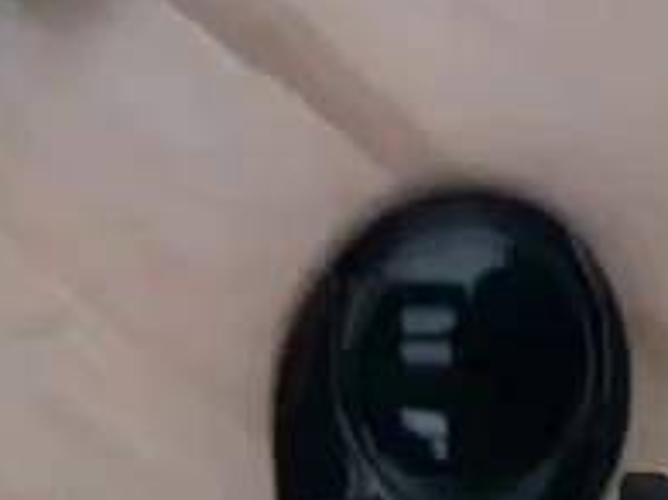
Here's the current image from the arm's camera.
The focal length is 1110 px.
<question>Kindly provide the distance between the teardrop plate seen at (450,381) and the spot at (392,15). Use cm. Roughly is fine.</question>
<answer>6</answer>
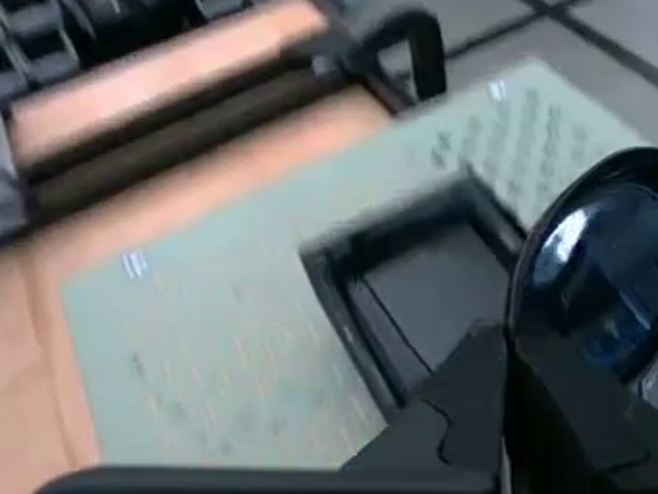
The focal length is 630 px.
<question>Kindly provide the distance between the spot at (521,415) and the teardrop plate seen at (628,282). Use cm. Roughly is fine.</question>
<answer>5</answer>
